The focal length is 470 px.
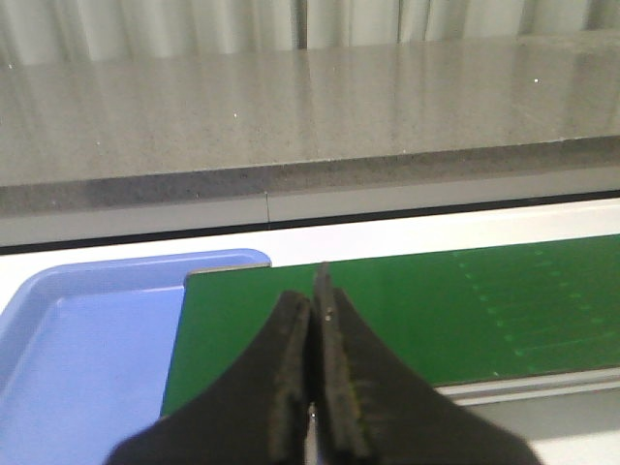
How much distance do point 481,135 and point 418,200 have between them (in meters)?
0.116

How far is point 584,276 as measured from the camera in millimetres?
406

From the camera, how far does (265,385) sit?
0.075m

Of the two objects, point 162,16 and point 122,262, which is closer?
point 122,262

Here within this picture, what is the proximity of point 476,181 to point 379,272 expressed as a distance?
26.8 centimetres

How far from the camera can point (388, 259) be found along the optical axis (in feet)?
1.465

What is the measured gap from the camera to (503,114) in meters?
0.681

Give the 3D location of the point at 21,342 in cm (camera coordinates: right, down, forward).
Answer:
(-27.4, 12.5, 45.4)

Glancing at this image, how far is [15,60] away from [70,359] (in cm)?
90.1

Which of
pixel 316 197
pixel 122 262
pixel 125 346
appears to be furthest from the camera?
pixel 316 197

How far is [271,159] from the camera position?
596 mm

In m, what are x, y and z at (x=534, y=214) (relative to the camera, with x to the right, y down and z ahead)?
(0.291, 0.005, 0.623)

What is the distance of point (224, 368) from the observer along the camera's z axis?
1.127ft

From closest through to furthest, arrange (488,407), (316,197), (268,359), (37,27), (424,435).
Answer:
(424,435) → (268,359) → (488,407) → (316,197) → (37,27)

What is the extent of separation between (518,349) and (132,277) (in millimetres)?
389

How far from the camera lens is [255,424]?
0.065 metres

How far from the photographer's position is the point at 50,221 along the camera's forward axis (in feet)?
1.951

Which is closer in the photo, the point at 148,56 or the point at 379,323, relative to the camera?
the point at 379,323

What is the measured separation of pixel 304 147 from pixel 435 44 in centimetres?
66.0

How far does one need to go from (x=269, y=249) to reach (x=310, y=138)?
169 millimetres

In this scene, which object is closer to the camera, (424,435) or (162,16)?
(424,435)

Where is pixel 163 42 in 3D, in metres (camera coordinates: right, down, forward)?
(-0.346, -0.396, 1.121)

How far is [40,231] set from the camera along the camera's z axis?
0.600 metres
